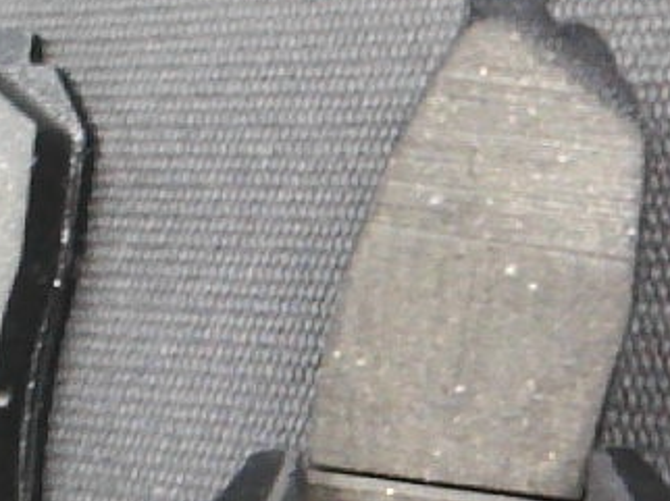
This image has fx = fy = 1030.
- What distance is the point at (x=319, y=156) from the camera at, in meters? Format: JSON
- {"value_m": 0.158}
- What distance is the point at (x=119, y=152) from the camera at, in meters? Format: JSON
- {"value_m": 0.173}
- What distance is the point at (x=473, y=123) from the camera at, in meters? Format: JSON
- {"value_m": 0.118}
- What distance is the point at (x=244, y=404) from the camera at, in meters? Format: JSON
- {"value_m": 0.158}
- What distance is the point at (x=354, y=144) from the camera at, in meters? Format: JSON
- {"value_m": 0.156}
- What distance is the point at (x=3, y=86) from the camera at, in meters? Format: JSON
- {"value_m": 0.171}
